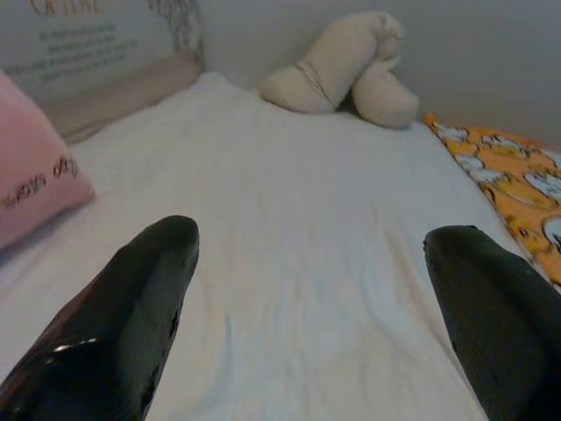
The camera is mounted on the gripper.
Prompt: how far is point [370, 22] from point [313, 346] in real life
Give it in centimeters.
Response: 93.0 cm

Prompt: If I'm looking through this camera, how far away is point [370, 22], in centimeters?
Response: 97.7 cm

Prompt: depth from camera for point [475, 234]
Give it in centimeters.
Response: 9.0 cm

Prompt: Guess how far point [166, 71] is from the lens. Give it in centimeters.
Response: 97.3 cm

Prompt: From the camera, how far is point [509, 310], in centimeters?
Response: 6.6 cm

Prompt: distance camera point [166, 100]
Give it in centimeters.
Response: 90.3 cm

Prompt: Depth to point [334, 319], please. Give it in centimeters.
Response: 38.5 cm

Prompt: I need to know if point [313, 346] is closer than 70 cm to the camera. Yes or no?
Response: yes

